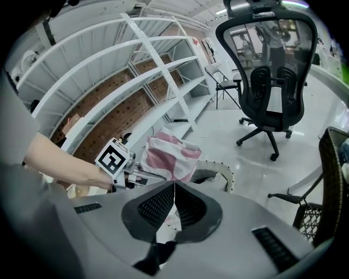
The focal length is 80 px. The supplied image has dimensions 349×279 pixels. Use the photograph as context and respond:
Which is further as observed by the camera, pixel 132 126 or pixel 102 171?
pixel 132 126

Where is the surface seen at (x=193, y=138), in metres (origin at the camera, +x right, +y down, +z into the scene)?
(0.272, -0.027, 1.209)

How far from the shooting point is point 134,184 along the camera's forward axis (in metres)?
0.206

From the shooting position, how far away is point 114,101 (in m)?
0.680

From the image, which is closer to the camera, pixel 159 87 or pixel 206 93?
pixel 159 87

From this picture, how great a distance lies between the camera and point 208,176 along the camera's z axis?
0.584 metres

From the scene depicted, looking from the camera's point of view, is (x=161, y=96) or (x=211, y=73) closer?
(x=211, y=73)

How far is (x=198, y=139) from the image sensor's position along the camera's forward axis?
44.67 inches

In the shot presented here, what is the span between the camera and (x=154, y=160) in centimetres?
20.9

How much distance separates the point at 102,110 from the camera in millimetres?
634

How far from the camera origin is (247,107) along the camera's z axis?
1.508ft

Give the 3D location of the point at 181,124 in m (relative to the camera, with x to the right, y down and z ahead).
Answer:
(0.104, -0.266, 1.347)

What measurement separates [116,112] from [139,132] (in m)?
0.680

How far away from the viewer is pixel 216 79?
1.905 meters

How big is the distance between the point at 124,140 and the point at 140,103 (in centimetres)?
83.0

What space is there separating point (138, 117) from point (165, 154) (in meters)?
1.335

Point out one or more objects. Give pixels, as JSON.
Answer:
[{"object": "black office chair", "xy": [270, 71]}]

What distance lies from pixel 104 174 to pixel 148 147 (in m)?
0.133
